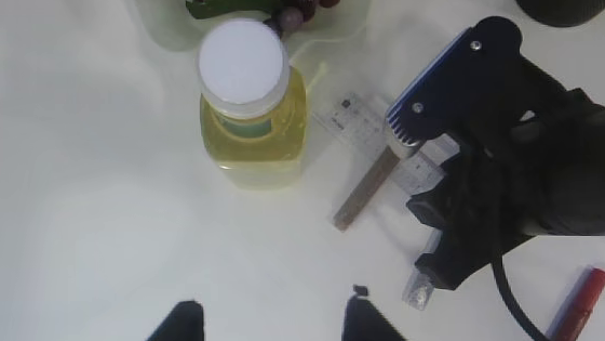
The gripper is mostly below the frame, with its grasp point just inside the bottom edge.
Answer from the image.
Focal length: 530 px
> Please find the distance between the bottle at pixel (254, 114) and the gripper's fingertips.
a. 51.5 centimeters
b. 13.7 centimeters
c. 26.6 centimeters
b. 13.7 centimeters
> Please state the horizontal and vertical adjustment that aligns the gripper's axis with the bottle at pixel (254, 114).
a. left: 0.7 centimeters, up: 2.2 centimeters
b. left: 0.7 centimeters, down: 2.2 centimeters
a. left: 0.7 centimeters, up: 2.2 centimeters
